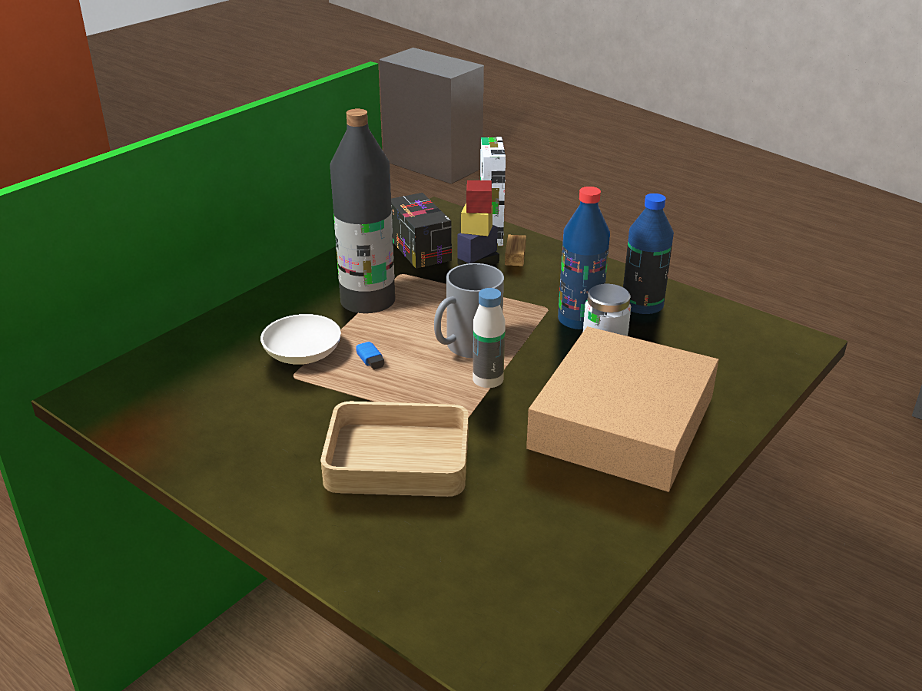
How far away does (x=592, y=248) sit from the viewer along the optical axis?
1.414 meters

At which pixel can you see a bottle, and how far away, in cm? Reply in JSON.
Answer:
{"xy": [582, 257], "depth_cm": 142.3}

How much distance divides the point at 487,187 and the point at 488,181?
0.080ft

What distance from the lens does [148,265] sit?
1.592m

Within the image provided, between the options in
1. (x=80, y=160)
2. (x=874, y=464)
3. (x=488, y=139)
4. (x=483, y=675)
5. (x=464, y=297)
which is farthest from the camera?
(x=874, y=464)

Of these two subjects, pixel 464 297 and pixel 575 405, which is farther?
pixel 464 297

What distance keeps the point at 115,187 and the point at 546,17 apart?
3808mm

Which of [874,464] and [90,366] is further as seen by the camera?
[874,464]

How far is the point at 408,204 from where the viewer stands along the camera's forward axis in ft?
5.518

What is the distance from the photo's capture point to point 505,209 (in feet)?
12.193

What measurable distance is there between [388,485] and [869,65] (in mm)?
3287

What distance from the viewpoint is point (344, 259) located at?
148.5 centimetres

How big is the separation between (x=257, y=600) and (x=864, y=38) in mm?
3072

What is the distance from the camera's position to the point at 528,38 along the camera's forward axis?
504.4 cm

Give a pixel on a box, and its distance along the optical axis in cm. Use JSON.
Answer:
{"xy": [421, 230], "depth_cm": 161.5}

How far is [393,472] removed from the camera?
115.9 cm

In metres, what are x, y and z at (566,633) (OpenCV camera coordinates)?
(0.109, 0.297, 1.004)

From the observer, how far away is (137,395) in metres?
1.348

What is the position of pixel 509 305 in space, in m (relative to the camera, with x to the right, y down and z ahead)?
(0.078, -0.063, 1.547)
